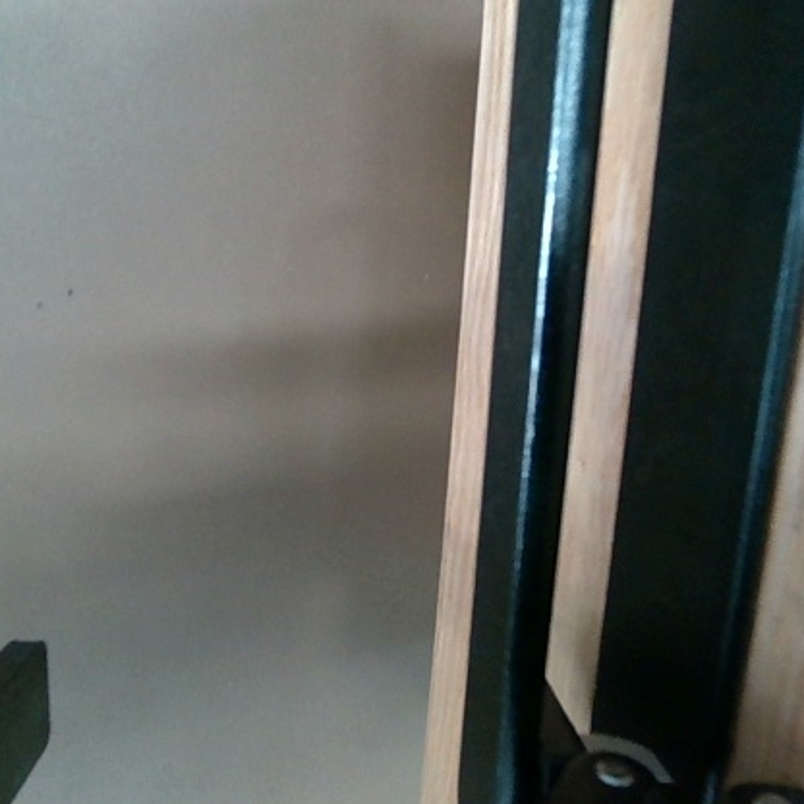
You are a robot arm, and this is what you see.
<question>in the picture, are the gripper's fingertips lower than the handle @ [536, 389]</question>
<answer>Yes.</answer>
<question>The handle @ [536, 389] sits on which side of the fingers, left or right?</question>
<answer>Right.</answer>
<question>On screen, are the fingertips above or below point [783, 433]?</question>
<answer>Below.</answer>
